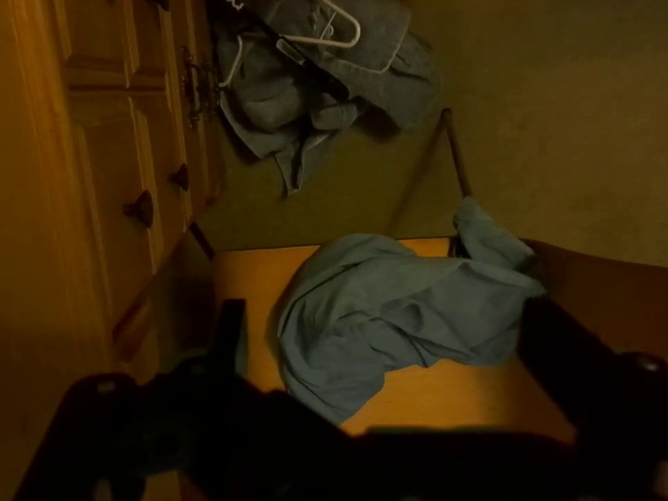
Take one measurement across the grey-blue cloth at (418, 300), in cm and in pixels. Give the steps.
Physical span ~ 34.7 cm
Edge pixels: (281, 352), (534, 257)
Span in pixels = sqrt((534 - 281)**2 + (352 - 257)**2) = 270 px
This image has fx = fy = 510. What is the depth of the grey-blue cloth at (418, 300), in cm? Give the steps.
Distance = focal length * physical span / span in pixels = 510 * 34.7 / 270 = 65.5 cm
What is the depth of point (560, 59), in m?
0.96
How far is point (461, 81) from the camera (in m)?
0.98
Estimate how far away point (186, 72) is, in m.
0.68
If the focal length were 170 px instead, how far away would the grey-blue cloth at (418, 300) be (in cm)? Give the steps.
Distance = focal length * physical span / span in pixels = 170 * 34.7 / 270 = 21.8 cm
